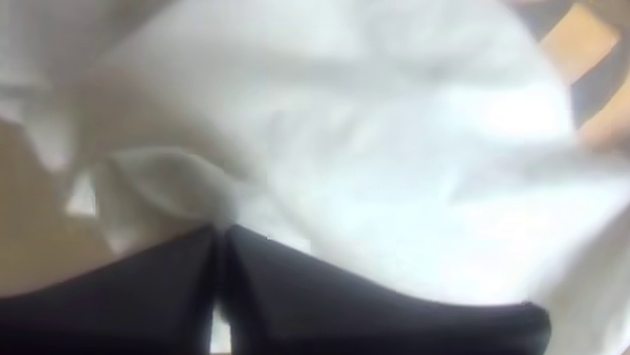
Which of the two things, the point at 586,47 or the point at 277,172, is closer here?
the point at 277,172

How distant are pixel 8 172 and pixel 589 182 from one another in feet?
0.849

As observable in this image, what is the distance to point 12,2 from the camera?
198mm

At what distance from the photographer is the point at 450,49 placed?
0.515 ft

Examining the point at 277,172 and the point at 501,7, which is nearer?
the point at 277,172

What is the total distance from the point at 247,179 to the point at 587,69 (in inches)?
5.57

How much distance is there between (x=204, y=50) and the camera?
5.32 inches

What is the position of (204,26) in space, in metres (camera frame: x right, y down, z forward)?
(-0.033, -0.047, 0.135)

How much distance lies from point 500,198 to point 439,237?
0.027 metres

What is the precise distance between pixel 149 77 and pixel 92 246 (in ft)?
0.289

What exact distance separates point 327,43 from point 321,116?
0.082 feet

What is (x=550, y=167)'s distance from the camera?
16.0 centimetres

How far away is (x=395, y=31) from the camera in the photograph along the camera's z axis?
155mm

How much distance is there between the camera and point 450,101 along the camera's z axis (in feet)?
0.504

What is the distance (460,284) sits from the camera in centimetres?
15.7

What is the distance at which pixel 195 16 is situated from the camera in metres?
0.134

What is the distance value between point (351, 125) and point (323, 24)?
0.114 feet

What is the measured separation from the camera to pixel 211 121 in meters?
0.134

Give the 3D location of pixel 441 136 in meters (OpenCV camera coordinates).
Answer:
(0.043, -0.013, 0.152)

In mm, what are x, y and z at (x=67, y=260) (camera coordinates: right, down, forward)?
(-103, 38, 175)

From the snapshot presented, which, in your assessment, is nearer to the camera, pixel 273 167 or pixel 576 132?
pixel 273 167
